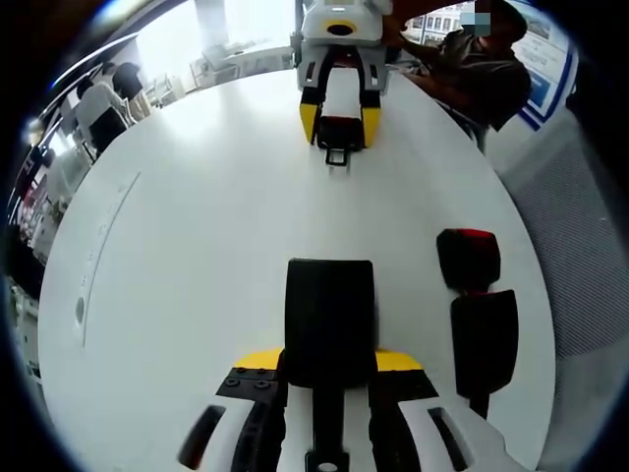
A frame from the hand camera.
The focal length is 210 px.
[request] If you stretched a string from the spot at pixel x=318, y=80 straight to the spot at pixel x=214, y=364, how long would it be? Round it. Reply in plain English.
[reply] In the real scene, the spot at pixel x=318, y=80 and the spot at pixel x=214, y=364 are separated by 0.28 m, point to point.
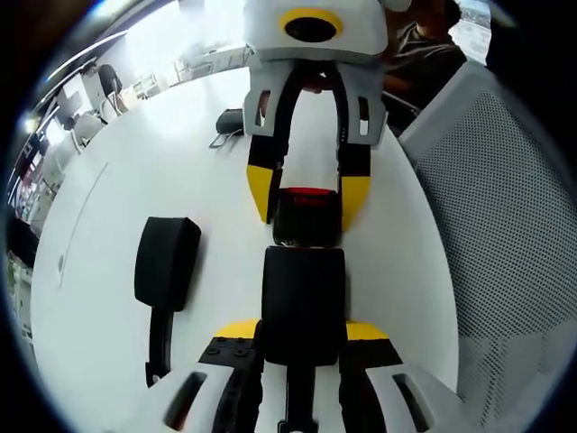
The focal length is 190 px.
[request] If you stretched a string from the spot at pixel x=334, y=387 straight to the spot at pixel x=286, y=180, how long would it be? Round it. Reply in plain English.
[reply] In the real scene, the spot at pixel x=334, y=387 and the spot at pixel x=286, y=180 are separated by 0.18 m, point to point.
